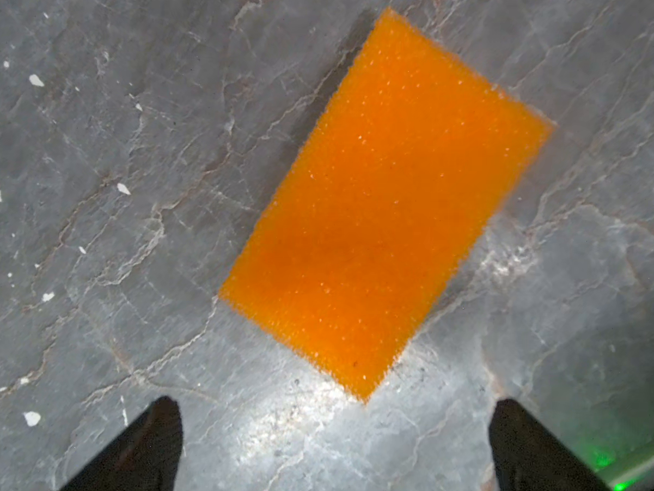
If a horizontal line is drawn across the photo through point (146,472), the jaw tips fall above it.
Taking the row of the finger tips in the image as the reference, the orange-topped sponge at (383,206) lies above it.
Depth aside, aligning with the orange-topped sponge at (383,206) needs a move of 0.5 inches to the right and 1.2 inches up.
